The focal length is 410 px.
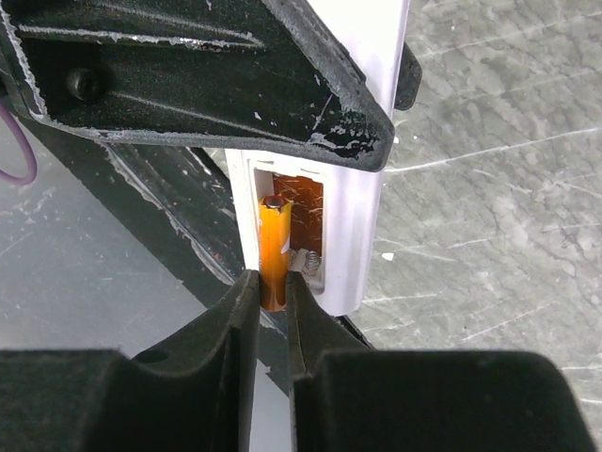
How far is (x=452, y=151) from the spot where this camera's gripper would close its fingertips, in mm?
213

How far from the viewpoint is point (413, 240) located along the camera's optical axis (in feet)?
1.153

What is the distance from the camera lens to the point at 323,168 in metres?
0.108

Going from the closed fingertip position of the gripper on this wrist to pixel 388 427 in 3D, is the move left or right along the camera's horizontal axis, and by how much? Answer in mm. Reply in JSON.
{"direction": "right", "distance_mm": 17}

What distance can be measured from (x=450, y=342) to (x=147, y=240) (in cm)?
31.4

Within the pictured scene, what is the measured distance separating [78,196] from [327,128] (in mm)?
379

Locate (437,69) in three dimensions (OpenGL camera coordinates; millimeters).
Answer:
(93, 107, -280)

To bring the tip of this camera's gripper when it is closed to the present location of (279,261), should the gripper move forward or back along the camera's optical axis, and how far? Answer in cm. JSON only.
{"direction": "back", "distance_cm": 1.8}

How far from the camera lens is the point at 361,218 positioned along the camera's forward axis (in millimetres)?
118

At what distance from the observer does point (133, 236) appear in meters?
0.407

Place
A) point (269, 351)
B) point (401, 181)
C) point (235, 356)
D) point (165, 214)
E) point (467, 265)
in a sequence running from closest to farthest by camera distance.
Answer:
point (235, 356) < point (401, 181) < point (467, 265) < point (165, 214) < point (269, 351)

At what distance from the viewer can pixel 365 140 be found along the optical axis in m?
0.090

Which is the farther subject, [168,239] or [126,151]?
[168,239]

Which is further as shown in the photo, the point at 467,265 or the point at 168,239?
the point at 168,239

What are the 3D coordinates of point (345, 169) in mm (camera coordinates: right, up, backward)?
(12, 15, -107)

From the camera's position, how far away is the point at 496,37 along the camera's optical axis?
0.264 m

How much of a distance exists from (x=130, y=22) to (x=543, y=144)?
295 millimetres

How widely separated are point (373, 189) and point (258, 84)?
4.2 centimetres

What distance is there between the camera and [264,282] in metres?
0.136

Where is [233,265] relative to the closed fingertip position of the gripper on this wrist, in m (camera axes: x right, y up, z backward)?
(-0.056, -0.020, -0.252)

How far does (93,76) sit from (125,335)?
0.464m

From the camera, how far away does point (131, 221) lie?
396 millimetres

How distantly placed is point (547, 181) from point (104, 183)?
0.374 meters

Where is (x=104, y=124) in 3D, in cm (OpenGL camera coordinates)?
(-4.7, 2.4, -9.5)

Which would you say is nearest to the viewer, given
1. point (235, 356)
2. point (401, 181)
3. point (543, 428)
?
point (543, 428)

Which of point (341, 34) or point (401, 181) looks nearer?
point (341, 34)

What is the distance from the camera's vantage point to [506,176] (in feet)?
1.011
